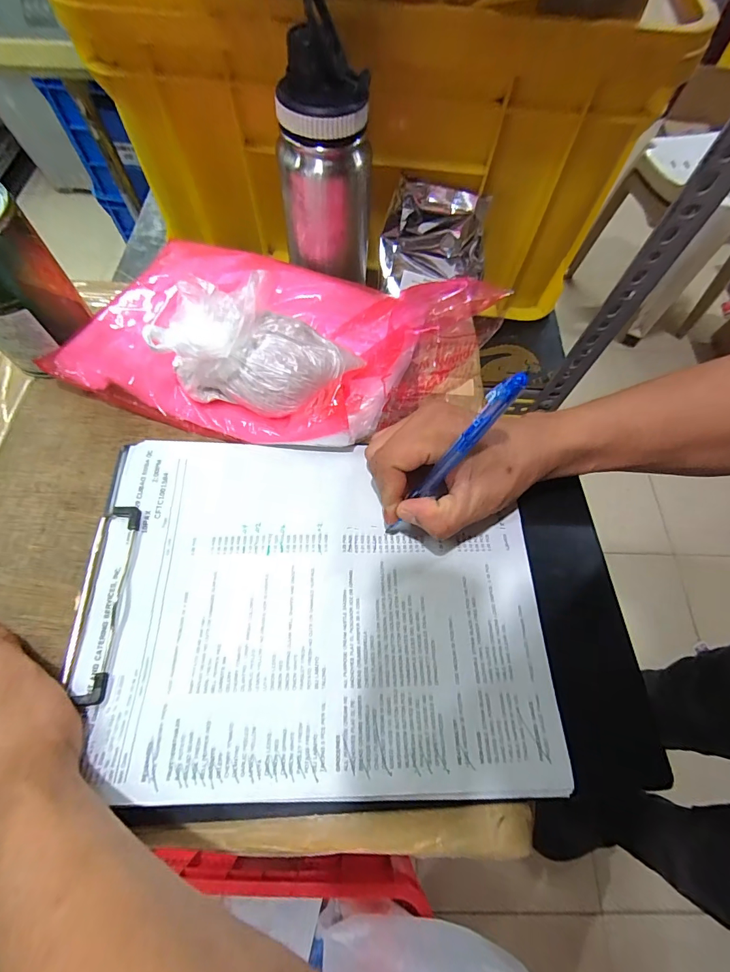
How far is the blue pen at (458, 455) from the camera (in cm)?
24.0
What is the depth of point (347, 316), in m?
0.275
